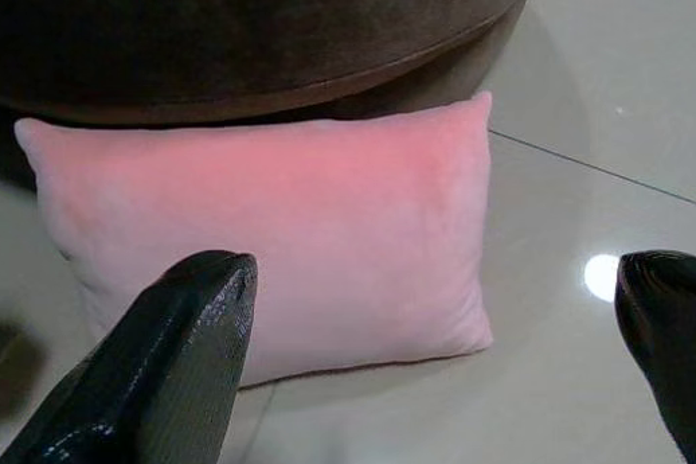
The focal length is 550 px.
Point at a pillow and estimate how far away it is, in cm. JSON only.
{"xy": [359, 215], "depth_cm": 44.6}
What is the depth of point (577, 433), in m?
0.556
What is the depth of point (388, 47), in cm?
44.9
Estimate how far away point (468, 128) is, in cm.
48.5
